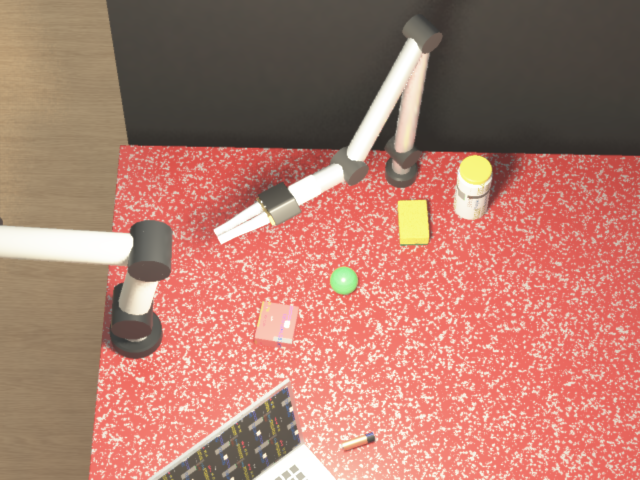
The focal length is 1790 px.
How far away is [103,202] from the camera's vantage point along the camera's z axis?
463.3cm

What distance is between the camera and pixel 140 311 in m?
3.419

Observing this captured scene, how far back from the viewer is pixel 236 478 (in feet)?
10.990

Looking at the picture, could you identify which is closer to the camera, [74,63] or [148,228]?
[148,228]

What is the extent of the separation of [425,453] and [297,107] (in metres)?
0.882

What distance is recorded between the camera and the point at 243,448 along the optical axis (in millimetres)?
3306

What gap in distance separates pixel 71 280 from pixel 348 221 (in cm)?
106.8

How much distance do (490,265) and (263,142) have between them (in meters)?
0.665

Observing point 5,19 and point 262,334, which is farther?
point 5,19

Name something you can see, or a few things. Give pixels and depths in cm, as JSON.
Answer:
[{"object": "battery", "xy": [358, 441], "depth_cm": 343.5}, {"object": "jar", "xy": [473, 187], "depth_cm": 360.1}]

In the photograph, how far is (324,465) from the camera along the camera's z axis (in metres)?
3.427

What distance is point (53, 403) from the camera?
4.338 meters

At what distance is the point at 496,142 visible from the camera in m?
4.012

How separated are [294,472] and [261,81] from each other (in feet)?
2.936

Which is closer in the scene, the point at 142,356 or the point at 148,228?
the point at 148,228

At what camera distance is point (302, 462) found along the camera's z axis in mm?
3417

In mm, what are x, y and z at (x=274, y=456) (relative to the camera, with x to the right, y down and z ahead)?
(-86, 411, 3392)

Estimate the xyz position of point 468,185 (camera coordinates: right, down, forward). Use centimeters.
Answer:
(30.0, -11.0, 360.2)
